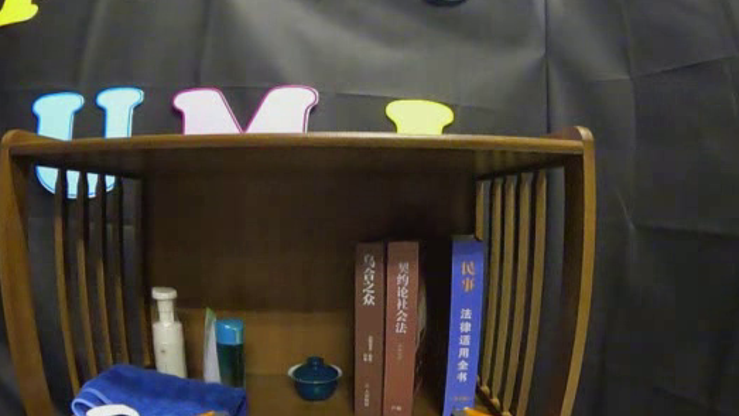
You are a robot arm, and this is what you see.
Camera distance of the white pump bottle at (168, 334)? (Unit: centimeters)
Answer:
56.4
Camera distance of the teal bottle at (231, 351)? (Unit: centimeters)
Answer:
56.6
Camera distance of the surface at (537, 58)? (Unit: centimeters)
Answer:
114.3
Camera distance of the small blue lidded pot at (315, 378)? (Unit: centimeters)
Answer:
58.3
